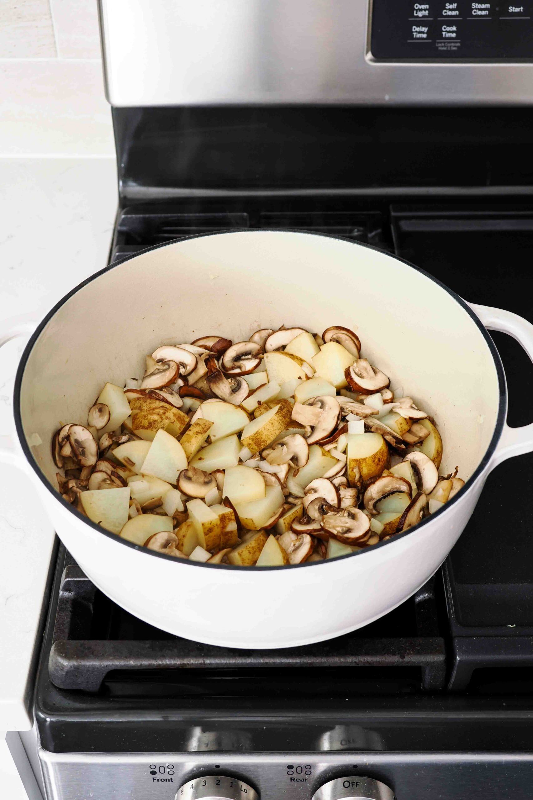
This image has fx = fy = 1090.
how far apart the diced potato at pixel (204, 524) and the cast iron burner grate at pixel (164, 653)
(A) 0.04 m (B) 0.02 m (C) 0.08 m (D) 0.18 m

(C)

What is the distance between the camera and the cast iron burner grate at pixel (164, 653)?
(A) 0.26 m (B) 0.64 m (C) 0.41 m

(B)

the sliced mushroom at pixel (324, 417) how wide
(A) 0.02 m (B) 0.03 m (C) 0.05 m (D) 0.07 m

(B)

